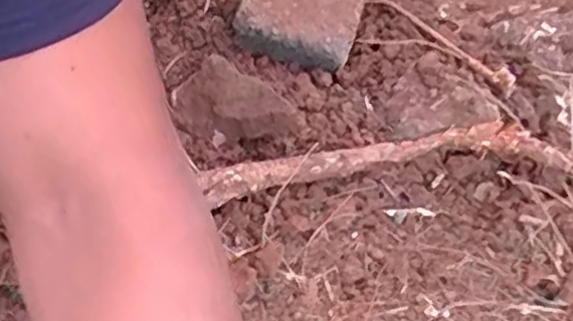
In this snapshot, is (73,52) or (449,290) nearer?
(73,52)

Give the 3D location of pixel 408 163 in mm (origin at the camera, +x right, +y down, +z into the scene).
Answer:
(97, 2, 557)

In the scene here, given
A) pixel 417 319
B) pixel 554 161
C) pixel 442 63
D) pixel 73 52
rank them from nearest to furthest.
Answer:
1. pixel 73 52
2. pixel 417 319
3. pixel 554 161
4. pixel 442 63

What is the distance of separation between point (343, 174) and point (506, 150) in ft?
0.42

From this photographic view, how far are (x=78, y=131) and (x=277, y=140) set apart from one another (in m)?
0.32

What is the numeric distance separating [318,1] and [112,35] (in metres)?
0.39

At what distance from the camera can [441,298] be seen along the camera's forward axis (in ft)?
1.63

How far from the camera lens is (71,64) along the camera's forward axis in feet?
0.71

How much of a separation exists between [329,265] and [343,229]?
1.15 inches

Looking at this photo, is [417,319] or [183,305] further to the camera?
[417,319]

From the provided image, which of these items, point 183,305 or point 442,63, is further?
point 442,63

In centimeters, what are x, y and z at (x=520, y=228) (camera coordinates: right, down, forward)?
(17.2, 5.0, 51.4)

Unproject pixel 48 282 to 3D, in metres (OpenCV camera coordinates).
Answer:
(-0.082, 0.042, 0.237)

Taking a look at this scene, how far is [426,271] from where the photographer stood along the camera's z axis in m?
0.51

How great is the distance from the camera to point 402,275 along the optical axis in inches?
19.80

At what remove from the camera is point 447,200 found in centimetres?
55.0

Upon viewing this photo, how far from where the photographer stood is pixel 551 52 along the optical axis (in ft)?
2.23

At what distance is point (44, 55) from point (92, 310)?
84mm

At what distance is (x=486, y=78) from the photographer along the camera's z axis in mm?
604

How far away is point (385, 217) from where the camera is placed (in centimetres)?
53.5

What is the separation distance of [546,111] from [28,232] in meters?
0.48

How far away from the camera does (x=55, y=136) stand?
0.723 ft

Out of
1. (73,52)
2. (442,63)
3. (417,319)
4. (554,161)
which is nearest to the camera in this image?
(73,52)
